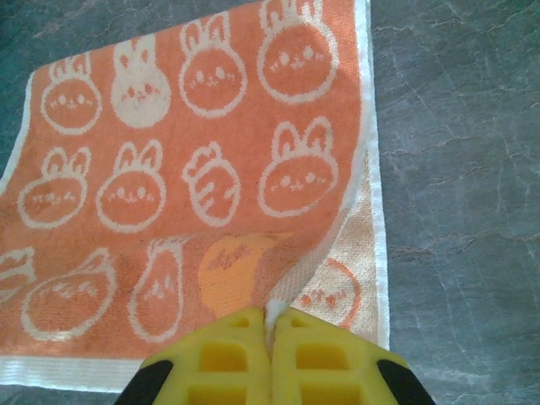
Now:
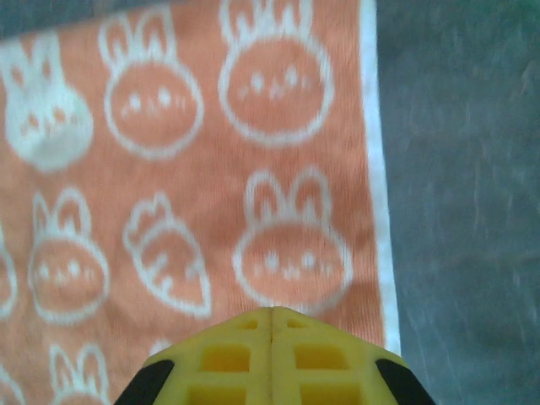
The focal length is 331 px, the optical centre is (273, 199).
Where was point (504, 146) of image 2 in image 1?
[524, 147]
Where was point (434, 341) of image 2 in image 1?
[460, 299]
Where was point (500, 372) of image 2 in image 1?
[514, 327]
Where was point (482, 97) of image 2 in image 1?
[507, 108]
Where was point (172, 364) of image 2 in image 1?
on the gripper
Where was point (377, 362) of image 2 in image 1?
on the gripper
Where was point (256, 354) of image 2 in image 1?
on the gripper
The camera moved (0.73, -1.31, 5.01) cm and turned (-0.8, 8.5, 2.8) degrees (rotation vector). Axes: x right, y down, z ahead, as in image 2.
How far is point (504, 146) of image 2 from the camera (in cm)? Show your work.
Match in image 1: (524, 147)
Lens distortion: small
Without the rotation = (524, 147) rotated by (0.8, -8.5, -2.8) degrees = (452, 137)
Disparity in x = 452 - 504 = -52 px
Pixels from centre = 452 - 273 = 179 px
Depth = (focal length * move right - pixels from centre * move ahead) / disparity = (331 * 0.73 - 179 * 5.01) / (-52) = (241.63 - 896.79) / (-52) = -655.16 / (-52) = 12.6 cm
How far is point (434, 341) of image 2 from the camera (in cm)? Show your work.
Match in image 1: (460, 299)
Lens distortion: small
Without the rotation = (460, 299) rotated by (0.8, -8.5, -2.8) degrees = (403, 280)
Disparity in y = 280 - 341 = -61 px
Pixels from centre = 280 - 199 = 81 px
Depth = (focal length * move down - pixels from centre * move ahead) / disparity = (331 * (-1.31) - 81 * 5.01) / (-61) = (-433.61 - 405.81) / (-61) = -839.42 / (-61) = 13.8 cm
